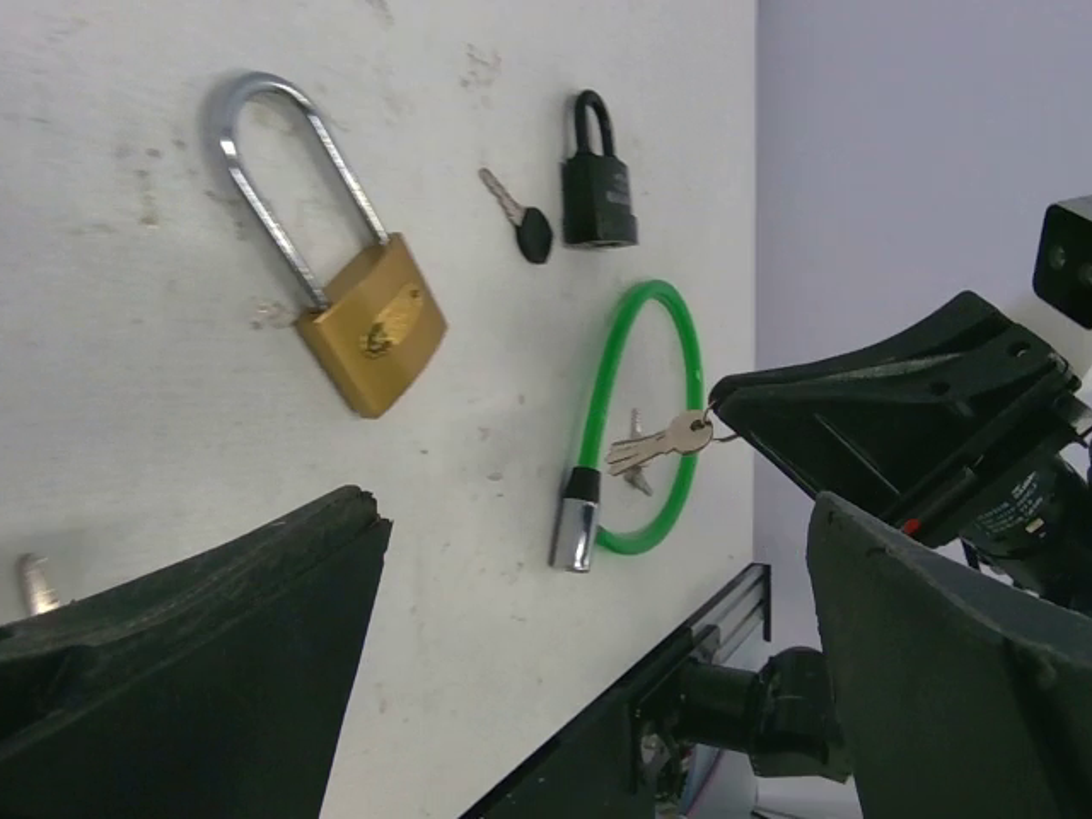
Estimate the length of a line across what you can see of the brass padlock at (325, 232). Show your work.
Actual span ~ 11.3 cm
Edge pixels: (247, 76), (403, 389)
Apparent span = sqrt((403 - 247)**2 + (389 - 76)**2) = 350 px
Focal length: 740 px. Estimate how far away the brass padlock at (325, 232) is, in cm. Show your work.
Distance from the camera = focal length * actual span / apparent span = 740 * 11.3 / 350 = 23.9 cm
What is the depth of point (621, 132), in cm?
48.9
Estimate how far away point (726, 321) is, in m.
0.715
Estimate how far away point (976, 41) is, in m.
0.772
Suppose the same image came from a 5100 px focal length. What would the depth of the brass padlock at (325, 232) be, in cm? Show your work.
Distance from the camera = focal length * actual span / apparent span = 5100 * 11.3 / 350 = 164.7 cm
